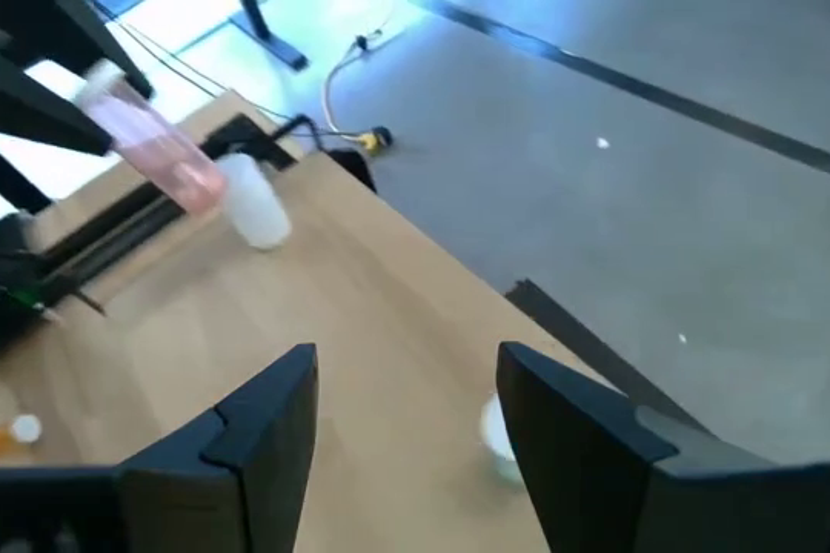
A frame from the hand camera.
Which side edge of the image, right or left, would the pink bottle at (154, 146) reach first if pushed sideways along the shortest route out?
left

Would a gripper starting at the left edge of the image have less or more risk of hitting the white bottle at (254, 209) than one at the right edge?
more

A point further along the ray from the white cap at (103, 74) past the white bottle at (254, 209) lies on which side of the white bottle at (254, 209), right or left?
right

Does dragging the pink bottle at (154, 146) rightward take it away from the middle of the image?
no

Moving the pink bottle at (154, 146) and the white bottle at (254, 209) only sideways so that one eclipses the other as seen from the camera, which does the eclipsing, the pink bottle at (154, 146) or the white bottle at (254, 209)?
the pink bottle

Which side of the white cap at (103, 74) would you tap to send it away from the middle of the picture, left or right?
right

